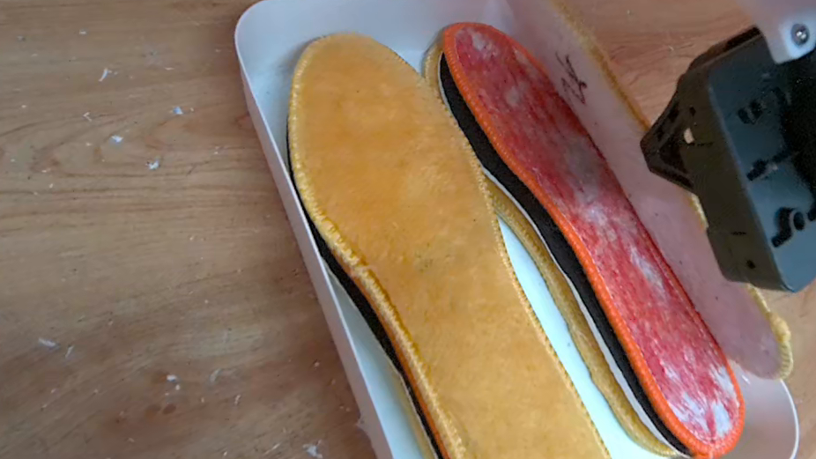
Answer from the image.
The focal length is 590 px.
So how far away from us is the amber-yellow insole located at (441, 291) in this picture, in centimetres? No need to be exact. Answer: 23 cm
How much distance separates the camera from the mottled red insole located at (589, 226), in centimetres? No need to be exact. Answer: 29 cm
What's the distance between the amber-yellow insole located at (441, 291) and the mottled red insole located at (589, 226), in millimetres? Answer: 92 mm
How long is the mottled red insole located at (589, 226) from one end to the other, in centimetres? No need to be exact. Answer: 24 cm
